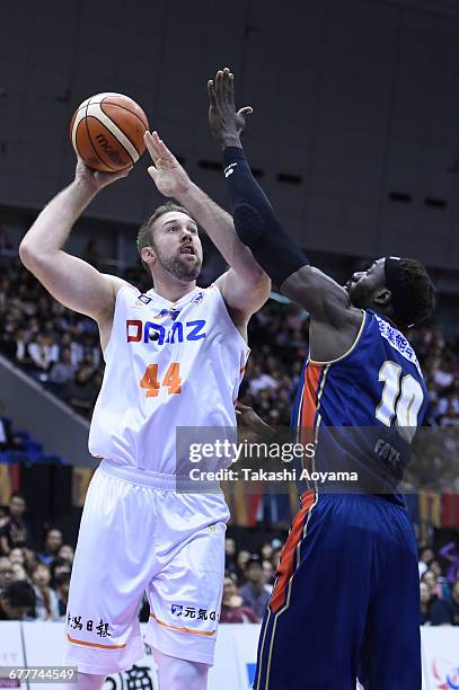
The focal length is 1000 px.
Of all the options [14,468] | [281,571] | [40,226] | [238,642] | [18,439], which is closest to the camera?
[281,571]

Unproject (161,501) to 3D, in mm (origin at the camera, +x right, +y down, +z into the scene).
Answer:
(-290, 670, 4293)

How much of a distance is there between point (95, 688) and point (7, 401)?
13023 millimetres

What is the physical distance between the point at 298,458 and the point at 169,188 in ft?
4.39

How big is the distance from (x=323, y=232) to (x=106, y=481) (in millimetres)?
20573

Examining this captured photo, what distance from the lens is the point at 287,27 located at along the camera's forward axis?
76.6ft

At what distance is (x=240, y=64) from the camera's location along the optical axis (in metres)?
23.1

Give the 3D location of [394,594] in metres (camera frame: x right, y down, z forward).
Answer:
(0.63, 0.95, 3.80)

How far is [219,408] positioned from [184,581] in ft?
2.48

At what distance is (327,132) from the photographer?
24.1 meters

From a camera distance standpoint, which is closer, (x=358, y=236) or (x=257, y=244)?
(x=257, y=244)

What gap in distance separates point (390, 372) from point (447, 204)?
22.3 metres

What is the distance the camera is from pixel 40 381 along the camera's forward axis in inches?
658

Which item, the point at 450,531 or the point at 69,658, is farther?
the point at 450,531

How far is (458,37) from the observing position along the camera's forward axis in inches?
966

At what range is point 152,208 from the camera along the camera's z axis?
23219mm

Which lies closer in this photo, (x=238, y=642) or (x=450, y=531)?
(x=238, y=642)

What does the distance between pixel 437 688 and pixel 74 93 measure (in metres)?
17.7

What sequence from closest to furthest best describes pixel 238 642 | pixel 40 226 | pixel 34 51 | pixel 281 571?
pixel 281 571 → pixel 40 226 → pixel 238 642 → pixel 34 51

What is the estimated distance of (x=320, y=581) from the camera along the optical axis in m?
3.75

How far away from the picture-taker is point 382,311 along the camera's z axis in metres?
4.20

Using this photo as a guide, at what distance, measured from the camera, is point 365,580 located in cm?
375

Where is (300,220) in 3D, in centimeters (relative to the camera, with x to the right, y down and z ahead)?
(173, -303, 2431)
